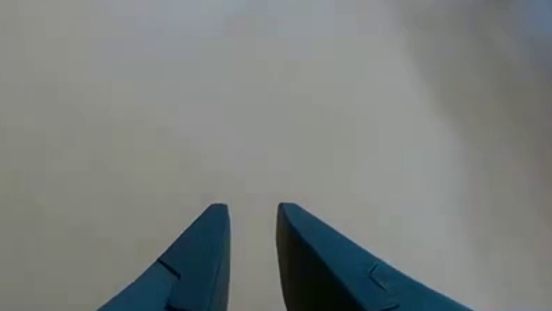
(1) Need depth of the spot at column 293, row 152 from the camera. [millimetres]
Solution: approximately 194 millimetres
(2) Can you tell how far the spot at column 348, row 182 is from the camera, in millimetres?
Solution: approximately 192 millimetres
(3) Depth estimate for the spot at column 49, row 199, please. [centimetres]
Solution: approximately 15.3 centimetres
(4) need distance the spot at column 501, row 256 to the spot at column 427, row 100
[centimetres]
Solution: approximately 8.3 centimetres
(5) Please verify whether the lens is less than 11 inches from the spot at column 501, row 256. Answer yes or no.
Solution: yes
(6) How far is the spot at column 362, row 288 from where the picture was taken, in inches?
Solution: approximately 2.7 inches
